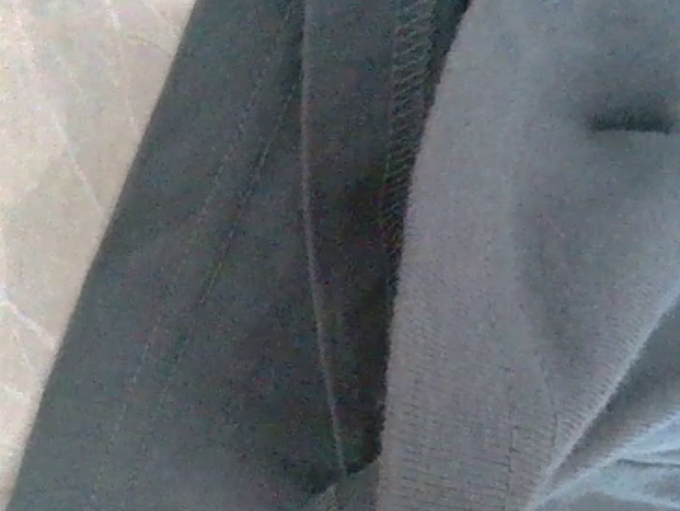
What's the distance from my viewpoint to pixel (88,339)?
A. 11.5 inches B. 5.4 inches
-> B
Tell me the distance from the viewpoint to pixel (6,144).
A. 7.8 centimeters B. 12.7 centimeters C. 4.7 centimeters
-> B
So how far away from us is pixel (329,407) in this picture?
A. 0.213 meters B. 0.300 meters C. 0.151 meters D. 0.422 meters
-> C
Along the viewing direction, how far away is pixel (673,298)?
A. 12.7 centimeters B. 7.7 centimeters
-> A
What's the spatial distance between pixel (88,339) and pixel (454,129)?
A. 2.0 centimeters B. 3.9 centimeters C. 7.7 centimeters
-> C
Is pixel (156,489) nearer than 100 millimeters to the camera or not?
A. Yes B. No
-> B
